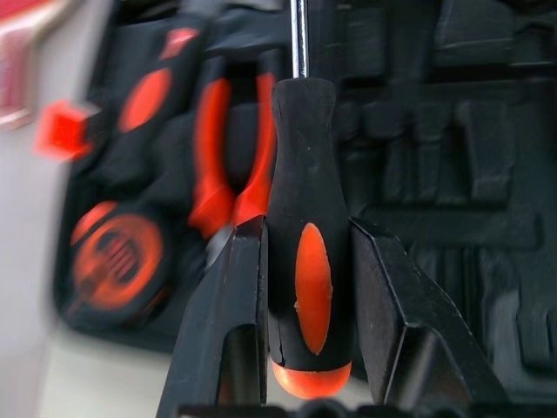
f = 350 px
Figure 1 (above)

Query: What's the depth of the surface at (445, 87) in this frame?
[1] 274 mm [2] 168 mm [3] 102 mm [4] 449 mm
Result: 2
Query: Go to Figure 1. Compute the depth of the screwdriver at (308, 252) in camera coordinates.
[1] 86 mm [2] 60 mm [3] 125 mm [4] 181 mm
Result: 1
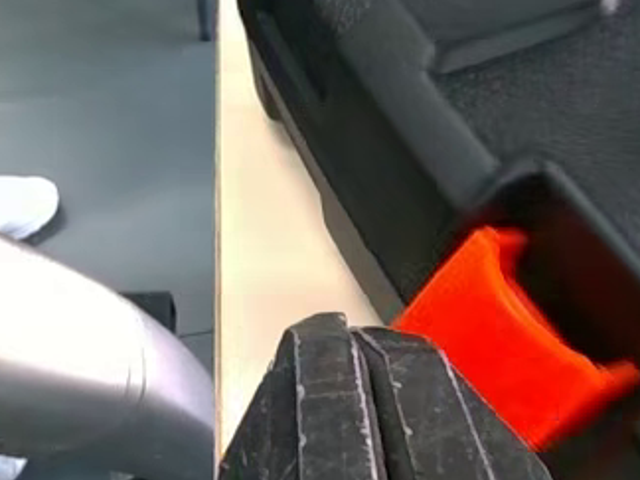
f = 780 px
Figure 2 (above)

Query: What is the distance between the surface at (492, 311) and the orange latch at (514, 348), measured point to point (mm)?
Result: 6 mm
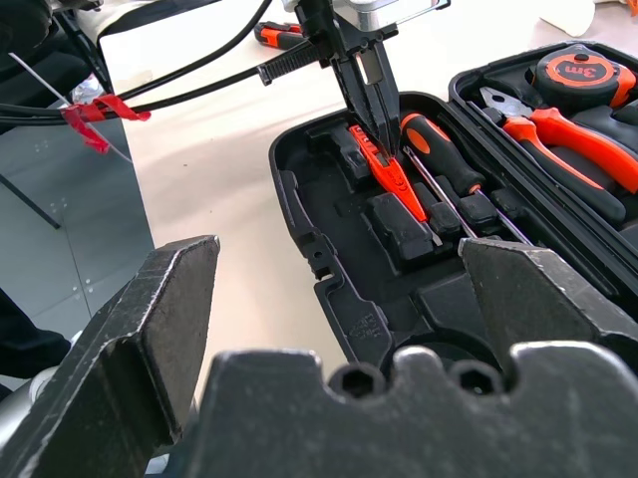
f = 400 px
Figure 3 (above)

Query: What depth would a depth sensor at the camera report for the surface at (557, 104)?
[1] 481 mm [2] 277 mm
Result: 2
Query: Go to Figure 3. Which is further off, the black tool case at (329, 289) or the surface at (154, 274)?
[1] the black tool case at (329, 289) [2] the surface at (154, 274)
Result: 1
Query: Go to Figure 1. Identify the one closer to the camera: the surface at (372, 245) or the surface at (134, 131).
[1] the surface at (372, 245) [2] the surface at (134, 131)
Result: 1
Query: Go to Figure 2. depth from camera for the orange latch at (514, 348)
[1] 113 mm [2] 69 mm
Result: 1
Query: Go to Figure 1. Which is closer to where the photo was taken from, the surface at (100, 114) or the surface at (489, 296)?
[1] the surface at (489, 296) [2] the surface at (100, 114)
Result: 1
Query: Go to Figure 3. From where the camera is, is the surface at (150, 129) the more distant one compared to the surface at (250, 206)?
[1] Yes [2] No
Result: 1
